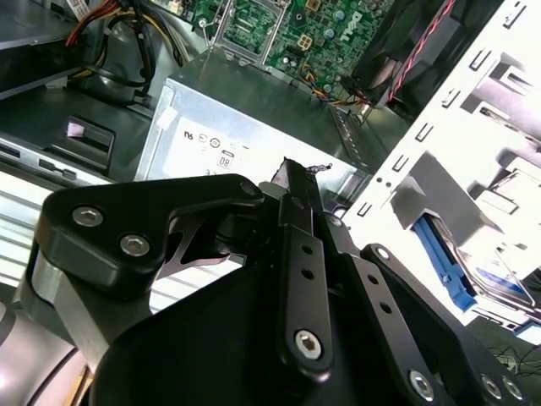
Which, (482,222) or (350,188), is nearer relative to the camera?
(350,188)

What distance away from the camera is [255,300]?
0.078m

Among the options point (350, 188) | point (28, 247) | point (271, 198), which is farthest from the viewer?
point (28, 247)

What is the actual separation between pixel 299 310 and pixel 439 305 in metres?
0.053

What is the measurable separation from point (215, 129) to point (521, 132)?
0.328 metres

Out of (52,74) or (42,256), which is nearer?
(42,256)

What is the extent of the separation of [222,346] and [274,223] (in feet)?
0.166

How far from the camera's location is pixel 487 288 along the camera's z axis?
0.294 meters

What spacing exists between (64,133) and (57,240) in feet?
0.585

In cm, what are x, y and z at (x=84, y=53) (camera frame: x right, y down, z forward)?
(-17.6, -14.1, 31.6)

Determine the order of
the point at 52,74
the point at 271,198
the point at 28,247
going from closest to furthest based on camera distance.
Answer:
the point at 271,198
the point at 52,74
the point at 28,247

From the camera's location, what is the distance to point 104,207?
7.8 centimetres

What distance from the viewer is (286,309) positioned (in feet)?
0.220

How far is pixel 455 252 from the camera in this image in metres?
0.321

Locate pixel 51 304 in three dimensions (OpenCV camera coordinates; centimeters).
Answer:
(-5.1, 2.4, 7.7)

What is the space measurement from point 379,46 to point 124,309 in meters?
0.245

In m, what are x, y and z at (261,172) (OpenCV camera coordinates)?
(-0.005, -0.019, 0.223)

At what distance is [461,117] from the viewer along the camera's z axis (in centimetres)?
35.1

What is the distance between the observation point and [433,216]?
37.1 cm

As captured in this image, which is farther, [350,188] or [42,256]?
[350,188]

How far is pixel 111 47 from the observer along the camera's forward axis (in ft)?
1.049

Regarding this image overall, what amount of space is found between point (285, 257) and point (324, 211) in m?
0.047

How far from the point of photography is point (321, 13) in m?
0.294
